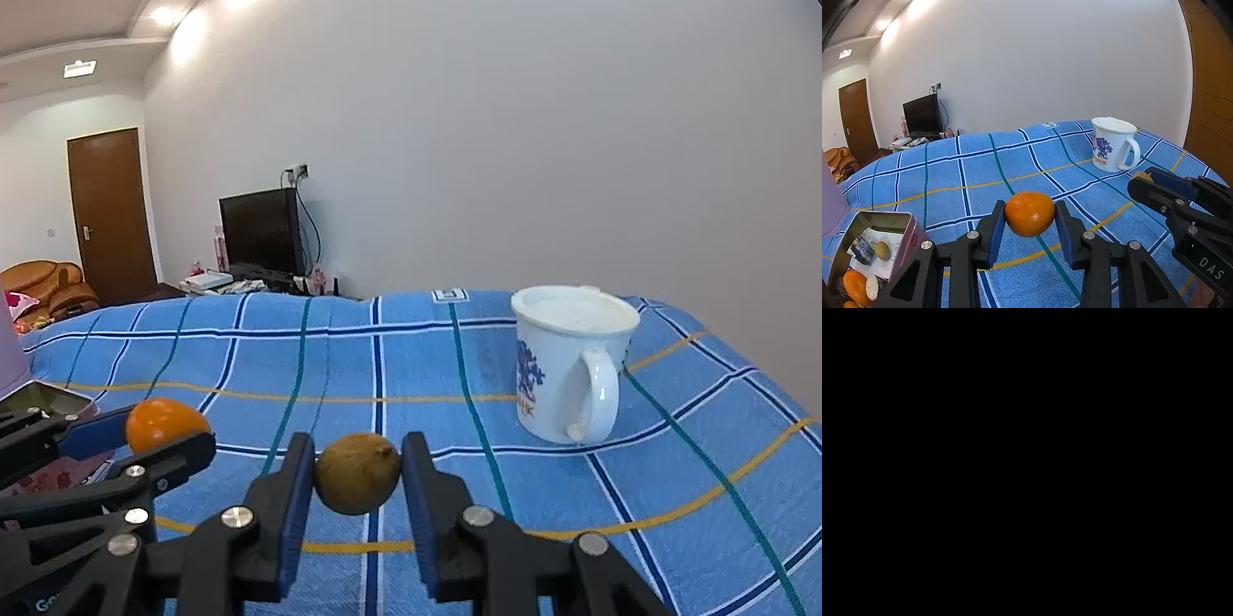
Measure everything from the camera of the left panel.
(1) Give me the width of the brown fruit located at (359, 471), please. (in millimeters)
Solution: Around 29 millimeters across.
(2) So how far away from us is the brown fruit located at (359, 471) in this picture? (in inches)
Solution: Depth: 4.4 inches.
